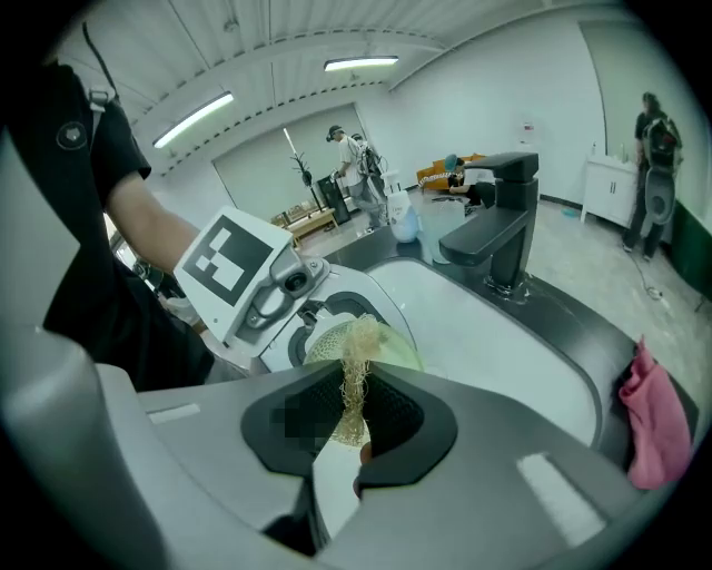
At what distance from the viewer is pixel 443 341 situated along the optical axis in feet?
0.669

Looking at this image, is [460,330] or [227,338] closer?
[227,338]

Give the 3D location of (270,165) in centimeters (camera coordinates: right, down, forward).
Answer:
(-199.1, -264.3, 320.5)

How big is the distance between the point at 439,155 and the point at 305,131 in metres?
3.085

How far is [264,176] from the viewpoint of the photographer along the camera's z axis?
3273 mm

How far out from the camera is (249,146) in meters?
2.860

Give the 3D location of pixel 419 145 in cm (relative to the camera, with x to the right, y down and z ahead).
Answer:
(151.7, -324.7, 329.4)

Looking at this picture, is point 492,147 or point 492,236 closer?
point 492,236

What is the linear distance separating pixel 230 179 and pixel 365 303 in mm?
4797

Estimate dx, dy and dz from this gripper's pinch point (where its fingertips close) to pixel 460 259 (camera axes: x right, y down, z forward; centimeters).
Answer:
(9.2, -6.9, 1.9)

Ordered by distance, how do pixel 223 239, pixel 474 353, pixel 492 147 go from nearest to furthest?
1. pixel 223 239
2. pixel 474 353
3. pixel 492 147

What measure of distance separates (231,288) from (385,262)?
0.331 m

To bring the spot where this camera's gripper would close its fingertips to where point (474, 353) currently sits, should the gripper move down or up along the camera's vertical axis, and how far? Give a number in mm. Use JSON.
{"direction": "down", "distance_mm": 38}

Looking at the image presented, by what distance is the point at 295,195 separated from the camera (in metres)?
3.664

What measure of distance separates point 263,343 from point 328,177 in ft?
12.459

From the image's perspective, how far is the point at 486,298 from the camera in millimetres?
207

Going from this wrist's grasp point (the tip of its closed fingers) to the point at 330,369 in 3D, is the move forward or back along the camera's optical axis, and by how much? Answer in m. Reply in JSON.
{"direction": "back", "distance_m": 0.027}

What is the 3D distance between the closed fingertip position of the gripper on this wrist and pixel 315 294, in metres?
0.061

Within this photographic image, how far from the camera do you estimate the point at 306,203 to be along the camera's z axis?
3.758 meters

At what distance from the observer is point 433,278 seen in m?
0.299

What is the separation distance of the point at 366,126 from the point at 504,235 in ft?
15.537

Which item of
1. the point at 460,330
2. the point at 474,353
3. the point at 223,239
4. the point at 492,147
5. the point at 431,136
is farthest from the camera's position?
the point at 431,136

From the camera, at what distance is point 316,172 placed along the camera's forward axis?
3565mm

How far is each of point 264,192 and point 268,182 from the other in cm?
25.8

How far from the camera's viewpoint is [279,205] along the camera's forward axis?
3.672 metres

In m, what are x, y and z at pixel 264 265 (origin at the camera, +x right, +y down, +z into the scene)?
(-0.066, -0.010, 0.111)

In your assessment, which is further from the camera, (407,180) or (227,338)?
(407,180)
